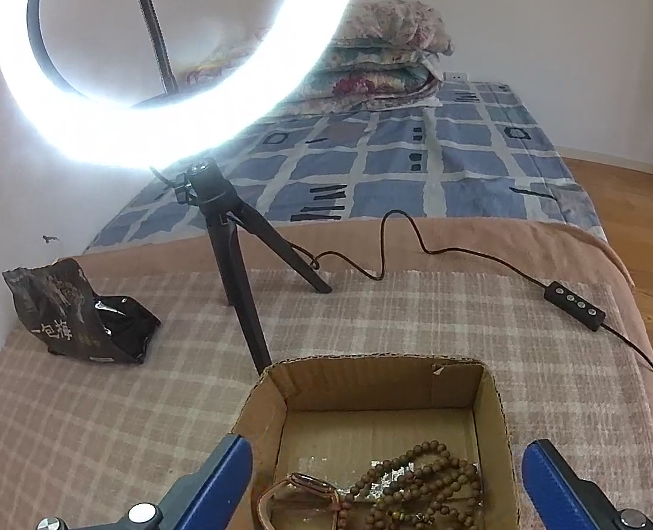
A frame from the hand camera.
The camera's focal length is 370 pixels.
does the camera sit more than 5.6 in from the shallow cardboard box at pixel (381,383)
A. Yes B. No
A
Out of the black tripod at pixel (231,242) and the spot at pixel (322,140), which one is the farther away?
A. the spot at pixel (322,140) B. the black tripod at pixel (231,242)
A
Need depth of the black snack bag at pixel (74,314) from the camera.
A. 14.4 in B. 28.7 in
A
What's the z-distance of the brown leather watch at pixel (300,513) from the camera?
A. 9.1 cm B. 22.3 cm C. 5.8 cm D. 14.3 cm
B
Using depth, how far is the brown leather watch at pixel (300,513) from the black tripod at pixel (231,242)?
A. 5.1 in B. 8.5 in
B
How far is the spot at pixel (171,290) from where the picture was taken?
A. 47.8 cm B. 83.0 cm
A
